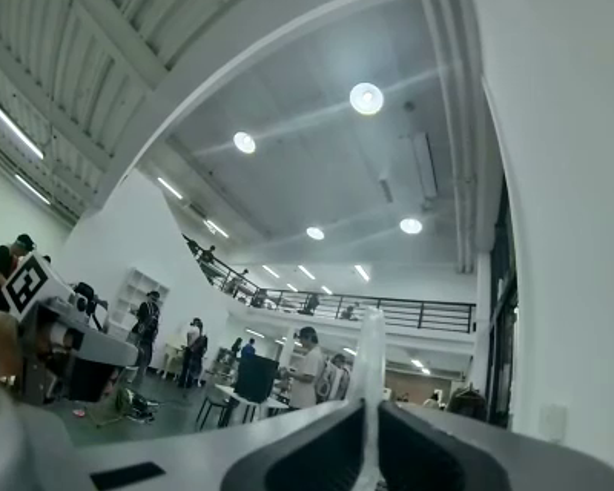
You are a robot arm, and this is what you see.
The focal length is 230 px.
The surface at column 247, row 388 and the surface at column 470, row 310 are 5.2 m apart.
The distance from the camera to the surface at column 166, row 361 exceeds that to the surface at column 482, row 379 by 1.8 m.
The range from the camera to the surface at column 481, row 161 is 2.9 m.
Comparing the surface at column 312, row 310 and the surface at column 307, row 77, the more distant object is the surface at column 312, row 310.
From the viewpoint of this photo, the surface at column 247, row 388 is 2.2 m away.
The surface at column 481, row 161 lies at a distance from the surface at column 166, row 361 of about 7.2 m.
